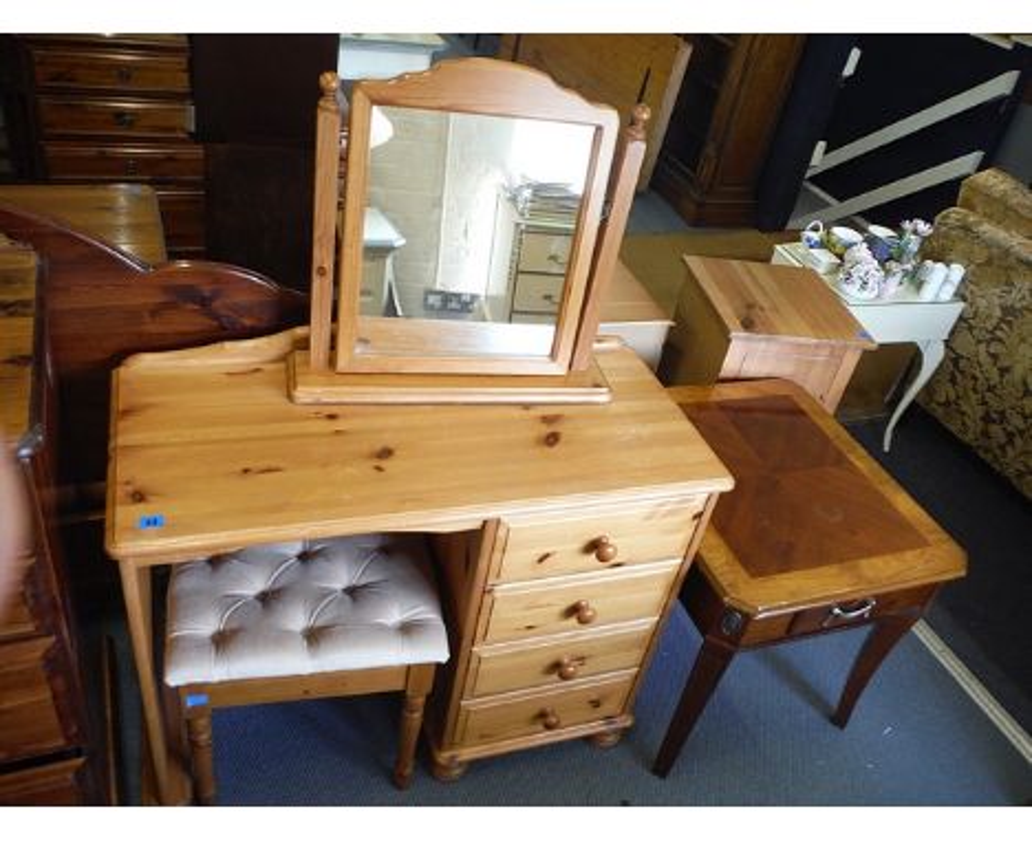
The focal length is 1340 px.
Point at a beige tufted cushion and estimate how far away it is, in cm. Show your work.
Location: (303, 611)
Opposite edges: (168, 624), (435, 596)
Size in the image = √((435 − 168)² + (624 − 596)²) = 268 px
Physical size ≈ 46.1 cm
Distance from the camera = focal length × physical size ÷ size in the image = 1340 × 46.1 ÷ 268 = 230.5 cm
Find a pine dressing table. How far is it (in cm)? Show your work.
Location: (450, 475)
Opposite edges: (111, 466), (680, 576)
Size in the image = √((680 − 111)² + (576 − 466)²) = 580 px
Physical size ≈ 95.4 cm
Distance from the camera = focal length × physical size ÷ size in the image = 1340 × 95.4 ÷ 580 = 220.4 cm
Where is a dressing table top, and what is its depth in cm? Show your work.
Location: (367, 457)
Opposite edges: (111, 457), (711, 452)
Size in the image = √((711 − 111)² + (457 − 452)²) = 600 px
Physical size ≈ 95.6 cm
Distance from the camera = focal length × physical size ÷ size in the image = 1340 × 95.6 ÷ 600 = 213.5 cm
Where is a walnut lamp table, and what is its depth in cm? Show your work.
Location: (799, 543)
Opposite edges: (799, 389), (834, 719)
Size in the image = √((834 − 799)² + (719 − 389)²) = 332 px
Physical size ≈ 61.2 cm
Distance from the camera = focal length × physical size ÷ size in the image = 1340 × 61.2 ÷ 332 = 247.0 cm
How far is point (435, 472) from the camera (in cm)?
213.5
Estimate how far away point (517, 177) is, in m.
2.111
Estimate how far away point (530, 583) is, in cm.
228.2
